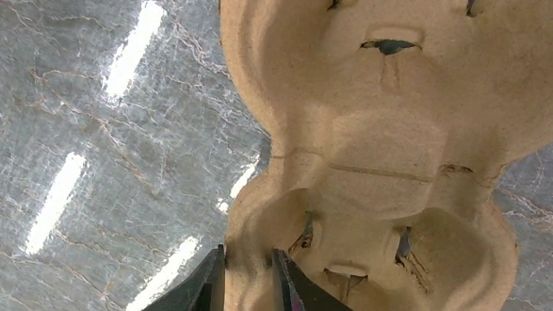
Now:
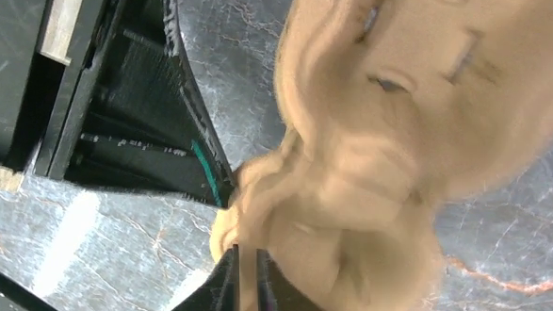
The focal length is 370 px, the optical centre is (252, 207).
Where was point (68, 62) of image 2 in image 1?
out of view
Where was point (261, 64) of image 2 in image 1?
[219, 116]
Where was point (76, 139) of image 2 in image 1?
out of view
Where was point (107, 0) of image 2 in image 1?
out of view
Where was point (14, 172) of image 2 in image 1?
moved
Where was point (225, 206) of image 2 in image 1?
moved
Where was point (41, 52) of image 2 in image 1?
out of view
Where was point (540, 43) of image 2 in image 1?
out of view
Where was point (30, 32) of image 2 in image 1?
out of view
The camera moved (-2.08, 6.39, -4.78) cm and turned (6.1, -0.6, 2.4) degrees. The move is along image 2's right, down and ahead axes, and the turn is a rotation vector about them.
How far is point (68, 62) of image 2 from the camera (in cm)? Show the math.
Match in image 1: out of view, so can't triangulate
Estimated depth ≈ 10.3 cm
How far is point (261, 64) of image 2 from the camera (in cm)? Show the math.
Match in image 1: (219, 116)
Lens distortion: small
With the camera's turn undone = (219, 116) rotated by (-6.1, 0.6, -2.4) degrees = (221, 158)
Disparity in y = 158 - 64 = 94 px
Pixels from centre = 158 - 207 = -49 px
Depth = (focal length × move down - pixels from centre × move ahead) / disparity = (370 × 6.39 - (-49) × (-4.78)) / 94 = (2364.3 - 234.22) / 94 = 2130.08 / 94 = 22.7 cm
